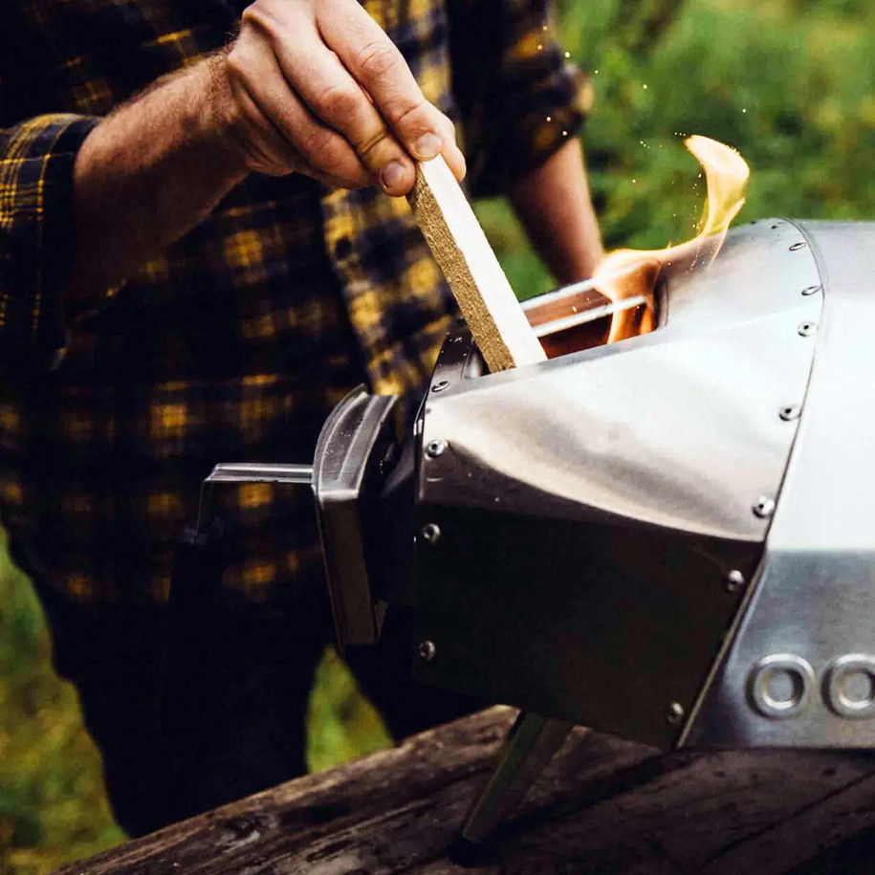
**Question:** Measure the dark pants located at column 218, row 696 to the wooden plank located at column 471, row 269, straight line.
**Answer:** Between the dark pants located at column 218, row 696 and the wooden plank located at column 471, row 269, the distance is 491 mm.

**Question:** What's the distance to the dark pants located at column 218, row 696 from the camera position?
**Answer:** The dark pants located at column 218, row 696 is at a depth of 1365 mm.

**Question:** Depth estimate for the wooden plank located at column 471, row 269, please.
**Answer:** The camera sees the wooden plank located at column 471, row 269 at a depth of 1031 mm.

